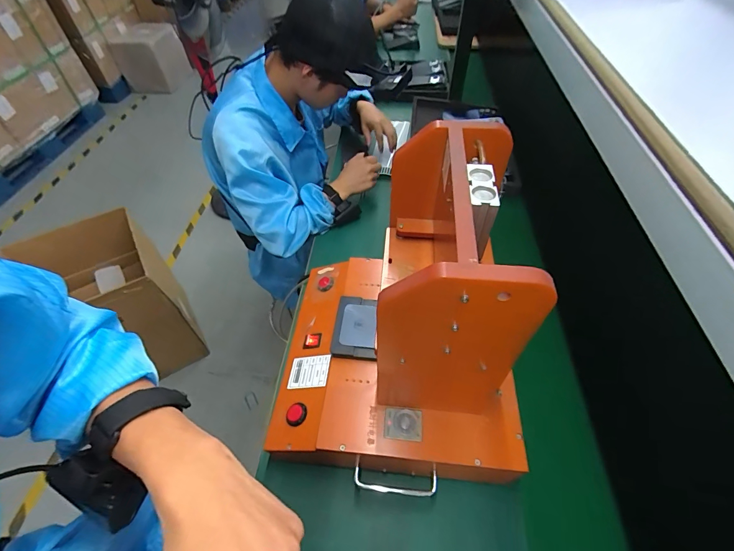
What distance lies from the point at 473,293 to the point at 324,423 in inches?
11.96

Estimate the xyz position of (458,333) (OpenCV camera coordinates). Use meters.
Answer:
(0.083, 0.052, 0.320)

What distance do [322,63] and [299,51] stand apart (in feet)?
0.177

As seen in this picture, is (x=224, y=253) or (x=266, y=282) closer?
(x=266, y=282)

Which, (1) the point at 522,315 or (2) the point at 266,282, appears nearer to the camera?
(1) the point at 522,315

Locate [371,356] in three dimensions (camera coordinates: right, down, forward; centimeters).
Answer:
(0.7, 11.9, 52.3)

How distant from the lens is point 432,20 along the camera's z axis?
167.3cm

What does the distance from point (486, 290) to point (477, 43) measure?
1868 millimetres

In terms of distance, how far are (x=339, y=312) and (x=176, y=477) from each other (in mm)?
355

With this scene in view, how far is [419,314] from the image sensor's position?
0.313 m

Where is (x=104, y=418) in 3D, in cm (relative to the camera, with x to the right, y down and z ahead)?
(-19.7, 10.8, 26.7)

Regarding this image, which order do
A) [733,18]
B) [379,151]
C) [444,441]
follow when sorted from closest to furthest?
1. [444,441]
2. [733,18]
3. [379,151]

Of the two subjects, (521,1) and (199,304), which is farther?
(199,304)

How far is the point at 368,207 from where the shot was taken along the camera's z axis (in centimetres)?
96.2

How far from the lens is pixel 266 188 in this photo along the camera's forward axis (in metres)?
0.788

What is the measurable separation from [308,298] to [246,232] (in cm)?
50.3

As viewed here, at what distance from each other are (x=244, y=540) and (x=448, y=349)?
21.9 centimetres

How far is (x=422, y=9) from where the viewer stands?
1.816 m

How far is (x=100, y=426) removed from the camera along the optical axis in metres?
0.264

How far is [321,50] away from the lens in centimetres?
66.1

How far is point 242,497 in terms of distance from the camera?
0.244 m

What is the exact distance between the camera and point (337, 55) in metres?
0.673

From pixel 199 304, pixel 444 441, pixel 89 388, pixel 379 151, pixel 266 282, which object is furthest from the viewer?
pixel 199 304
